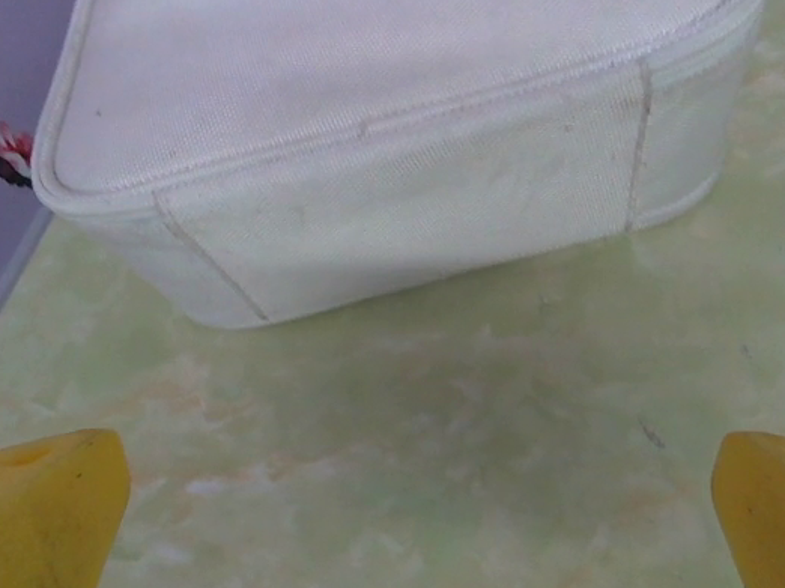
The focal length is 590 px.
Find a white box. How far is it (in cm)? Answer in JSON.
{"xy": [382, 106], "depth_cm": 18.0}
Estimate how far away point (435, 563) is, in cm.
19.2
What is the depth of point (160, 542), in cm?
21.7
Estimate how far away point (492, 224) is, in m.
0.217
